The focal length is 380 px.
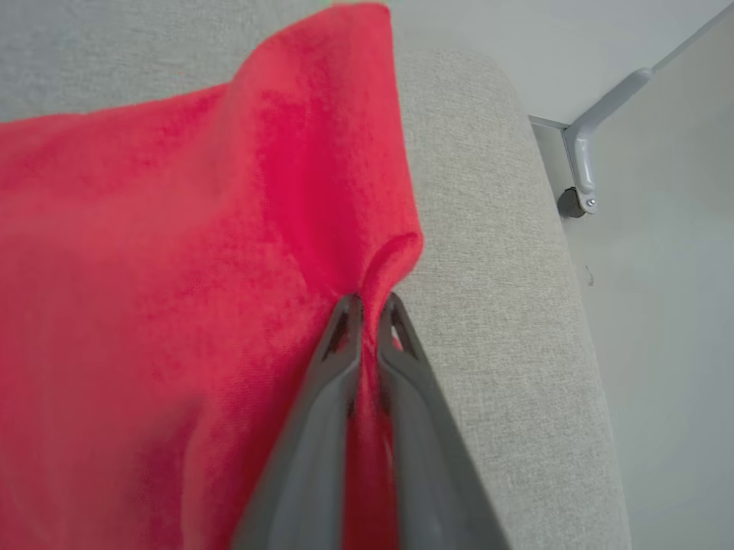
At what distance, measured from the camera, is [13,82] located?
166mm

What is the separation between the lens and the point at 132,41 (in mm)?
199

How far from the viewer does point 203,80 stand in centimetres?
20.7

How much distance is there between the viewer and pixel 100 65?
0.611 feet

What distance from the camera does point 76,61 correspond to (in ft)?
0.60
